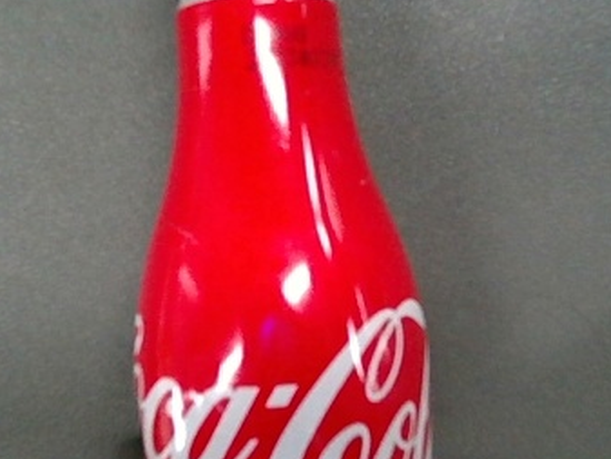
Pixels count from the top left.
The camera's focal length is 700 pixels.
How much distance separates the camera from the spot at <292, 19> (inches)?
4.3 inches or so.

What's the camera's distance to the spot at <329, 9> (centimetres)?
Looks like 11.5 centimetres.

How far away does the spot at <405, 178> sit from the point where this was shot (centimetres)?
Somewhere near 14.9 centimetres.

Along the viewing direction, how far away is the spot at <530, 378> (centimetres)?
That's 15.4 centimetres.

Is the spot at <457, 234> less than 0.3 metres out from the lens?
Yes.

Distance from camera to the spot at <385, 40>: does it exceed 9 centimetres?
Yes.

